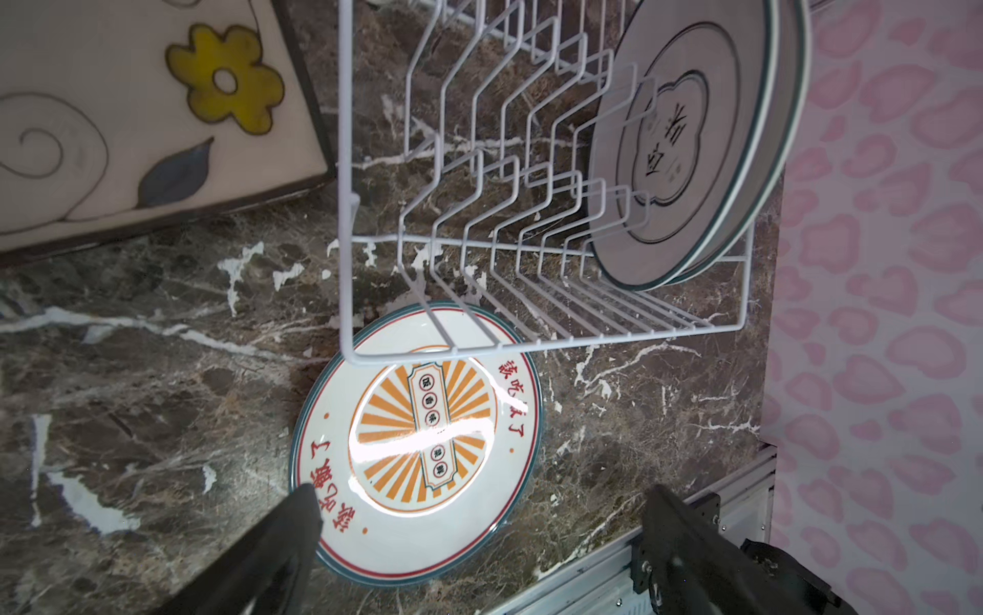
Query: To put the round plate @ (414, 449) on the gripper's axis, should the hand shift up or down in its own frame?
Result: The gripper should go down.
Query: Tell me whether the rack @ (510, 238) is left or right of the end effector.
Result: For the rack @ (510, 238), it's right.
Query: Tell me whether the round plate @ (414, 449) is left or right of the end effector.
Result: For the round plate @ (414, 449), it's left.
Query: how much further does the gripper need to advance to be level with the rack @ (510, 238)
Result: 23.9 centimetres forward.
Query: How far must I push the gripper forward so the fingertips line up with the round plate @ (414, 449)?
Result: Looks like 13.1 centimetres.
